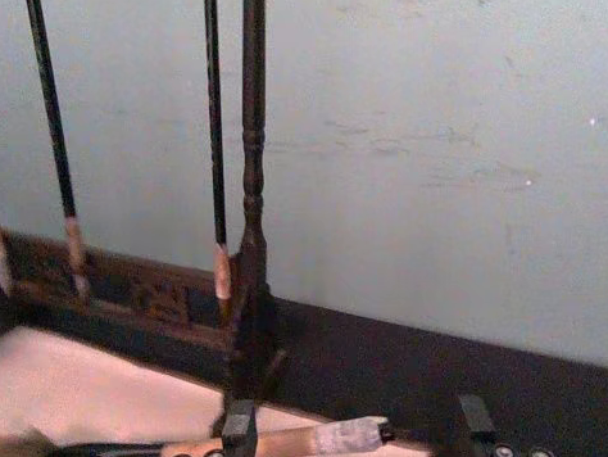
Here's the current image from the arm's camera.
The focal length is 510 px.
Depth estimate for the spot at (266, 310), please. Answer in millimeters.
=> 353 millimeters.
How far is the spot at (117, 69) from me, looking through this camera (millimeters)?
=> 516 millimeters.
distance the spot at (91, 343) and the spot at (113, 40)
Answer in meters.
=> 0.287 meters.
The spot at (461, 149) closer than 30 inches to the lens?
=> Yes.
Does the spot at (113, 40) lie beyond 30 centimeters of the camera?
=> Yes.
